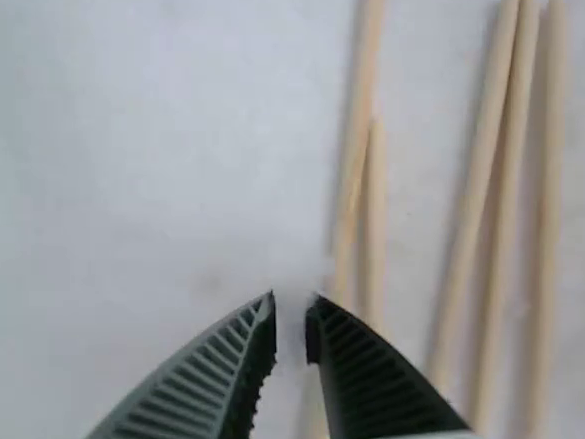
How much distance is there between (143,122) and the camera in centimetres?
13.8

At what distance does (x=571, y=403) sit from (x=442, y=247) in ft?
0.199

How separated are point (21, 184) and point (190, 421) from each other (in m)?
0.102

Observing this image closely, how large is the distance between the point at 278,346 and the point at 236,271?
1.05 inches

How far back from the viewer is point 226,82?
0.134 meters

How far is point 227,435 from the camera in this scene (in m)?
0.082

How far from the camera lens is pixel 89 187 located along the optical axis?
142 mm

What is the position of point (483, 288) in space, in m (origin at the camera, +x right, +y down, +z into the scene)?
(0.056, 0.020, 0.131)

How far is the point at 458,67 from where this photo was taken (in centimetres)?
12.6

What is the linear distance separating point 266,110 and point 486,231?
7.3cm

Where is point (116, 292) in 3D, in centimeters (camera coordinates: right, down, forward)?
(-5.5, 2.3, 14.4)

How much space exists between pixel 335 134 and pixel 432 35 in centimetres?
3.8

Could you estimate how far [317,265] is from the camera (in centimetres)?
13.6

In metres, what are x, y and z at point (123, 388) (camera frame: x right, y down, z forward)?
(-0.054, 0.054, 0.146)

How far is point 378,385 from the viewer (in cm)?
9.3

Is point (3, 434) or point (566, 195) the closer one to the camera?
point (566, 195)

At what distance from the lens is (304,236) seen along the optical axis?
0.445 feet

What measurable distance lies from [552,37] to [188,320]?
13.3 cm

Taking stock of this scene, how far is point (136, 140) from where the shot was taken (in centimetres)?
13.9
